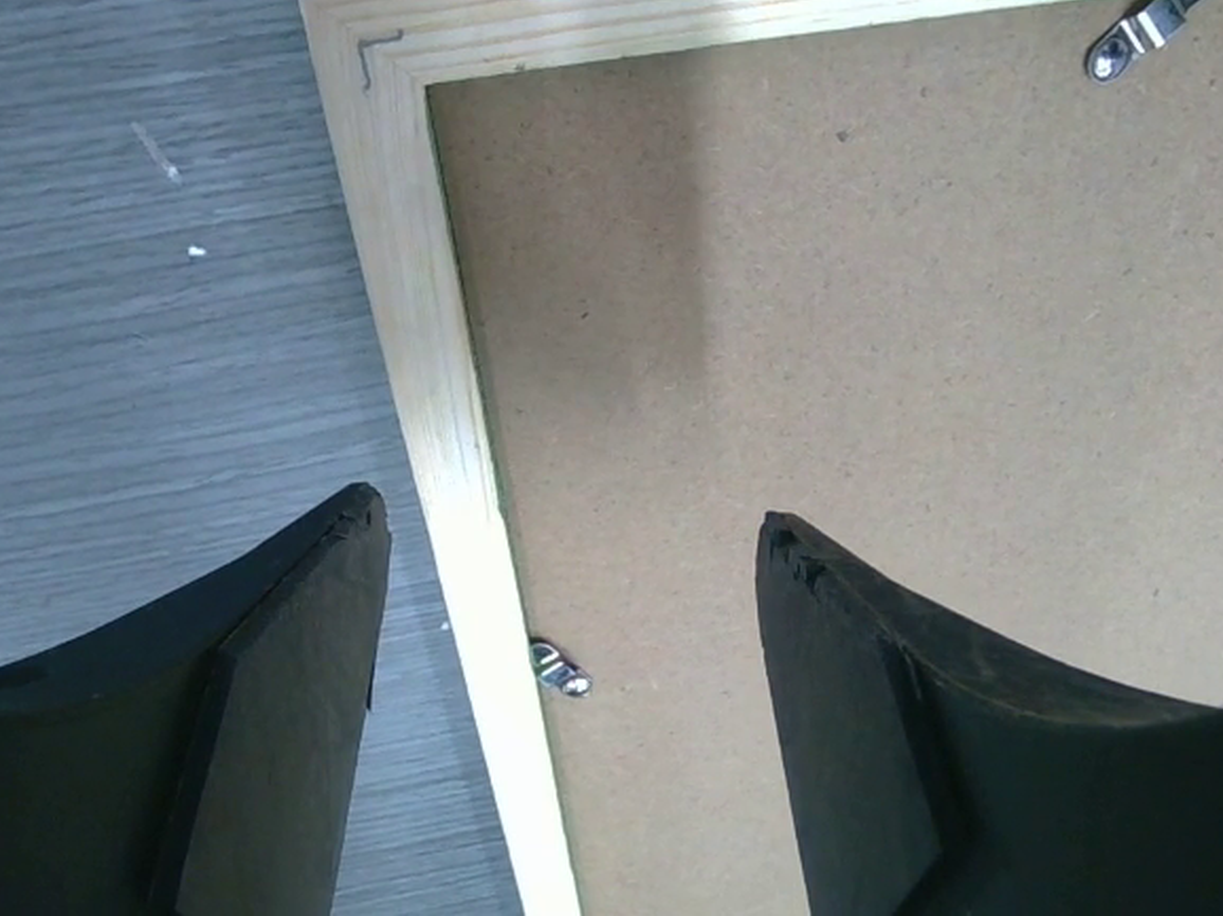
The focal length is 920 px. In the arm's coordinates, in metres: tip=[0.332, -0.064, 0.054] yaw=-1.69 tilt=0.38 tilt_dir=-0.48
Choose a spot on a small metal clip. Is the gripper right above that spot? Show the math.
Small metal clip: at (1150, 26)
Going straight down, the gripper lands at: (547, 406)
Error right in the image: about 0.102 m
Error up in the image: about 0.071 m
Image right, in the arm's axes = (cos(yaw), sin(yaw)) = (cos(-1.69), sin(-1.69)) = (-0.119, -0.993)
Image up, in the arm's axes = (-sin(yaw), cos(yaw)) = (0.993, -0.119)
Move = error right * image right + error up * image up = 0.102 * (-0.119, -0.993) + 0.071 * (0.993, -0.119) = (0.058, -0.110) m
Goal = tip + move = (0.332, -0.064) + (0.058, -0.110) = (0.390, -0.174) m
Distance to move = sqrt(0.058^2 + (-0.110)^2) = 0.124 m
Lined up (within 0.02 m)? 0.124 >= 0.02, so no
